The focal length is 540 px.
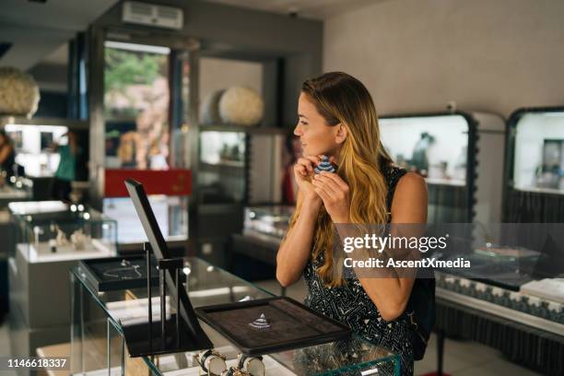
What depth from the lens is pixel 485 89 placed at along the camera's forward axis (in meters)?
4.27

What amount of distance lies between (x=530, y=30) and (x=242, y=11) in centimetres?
272

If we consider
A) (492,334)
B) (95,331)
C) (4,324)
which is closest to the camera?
(95,331)

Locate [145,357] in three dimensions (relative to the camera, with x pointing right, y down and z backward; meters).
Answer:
(-0.32, 0.40, -1.28)

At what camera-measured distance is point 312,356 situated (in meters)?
1.24

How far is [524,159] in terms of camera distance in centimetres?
379

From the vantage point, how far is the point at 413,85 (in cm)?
488

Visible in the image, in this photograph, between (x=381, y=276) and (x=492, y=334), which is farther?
(x=492, y=334)

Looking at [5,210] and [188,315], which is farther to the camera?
[5,210]

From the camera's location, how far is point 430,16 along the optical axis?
4.68 m

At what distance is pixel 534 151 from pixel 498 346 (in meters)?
1.63

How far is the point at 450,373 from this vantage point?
11.8 ft

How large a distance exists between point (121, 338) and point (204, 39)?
419cm

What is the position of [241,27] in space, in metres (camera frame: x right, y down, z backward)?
(-0.40, -1.61, -5.40)

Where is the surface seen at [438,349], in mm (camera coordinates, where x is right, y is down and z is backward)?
(967, 1001, -3332)

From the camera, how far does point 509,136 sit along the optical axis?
3.83 meters

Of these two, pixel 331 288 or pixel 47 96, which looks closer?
pixel 331 288

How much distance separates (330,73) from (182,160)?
4108 mm

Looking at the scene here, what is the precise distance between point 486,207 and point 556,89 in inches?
38.0

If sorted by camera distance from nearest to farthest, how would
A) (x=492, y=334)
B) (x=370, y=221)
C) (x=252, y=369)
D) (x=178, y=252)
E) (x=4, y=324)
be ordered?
1. (x=252, y=369)
2. (x=370, y=221)
3. (x=492, y=334)
4. (x=4, y=324)
5. (x=178, y=252)

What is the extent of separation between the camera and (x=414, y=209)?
1386mm

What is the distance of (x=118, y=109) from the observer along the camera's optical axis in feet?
16.8

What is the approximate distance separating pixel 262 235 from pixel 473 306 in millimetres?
2386
